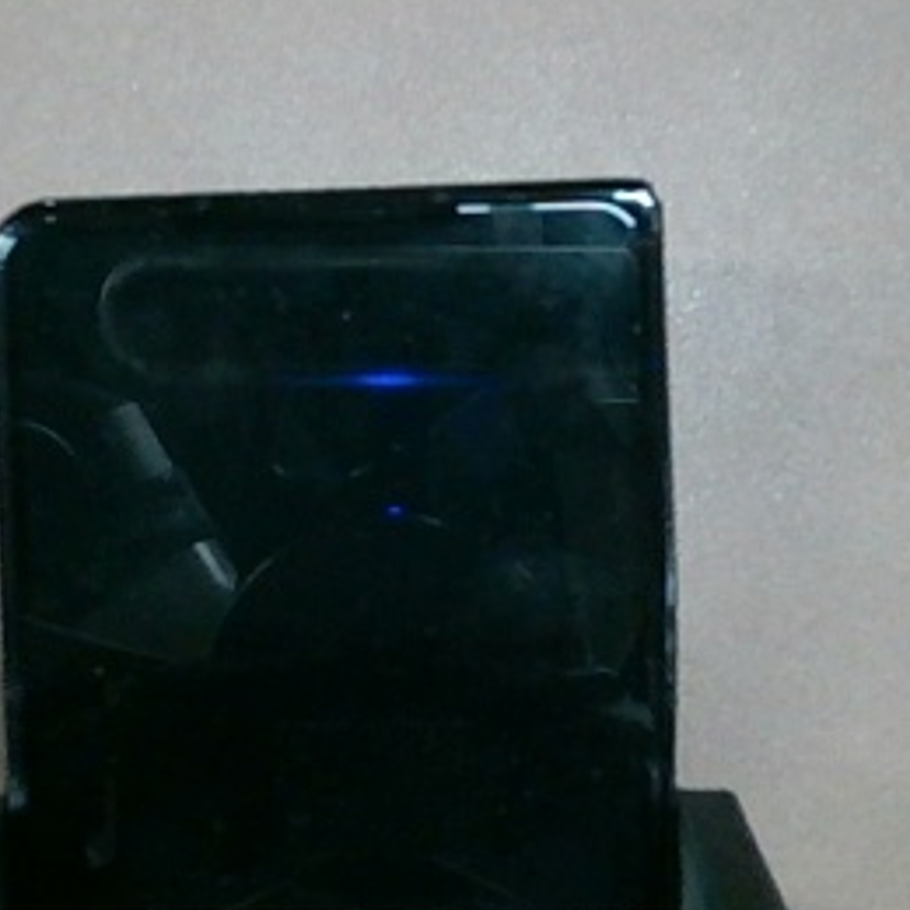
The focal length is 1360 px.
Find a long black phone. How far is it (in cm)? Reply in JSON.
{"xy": [334, 488], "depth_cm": 14.3}
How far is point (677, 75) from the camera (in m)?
0.19
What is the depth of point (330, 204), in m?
0.14
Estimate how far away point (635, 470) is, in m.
0.14
